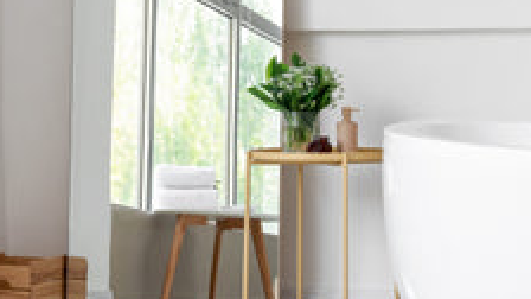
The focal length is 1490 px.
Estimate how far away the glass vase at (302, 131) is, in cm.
528.1
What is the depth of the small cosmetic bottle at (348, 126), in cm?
523.4
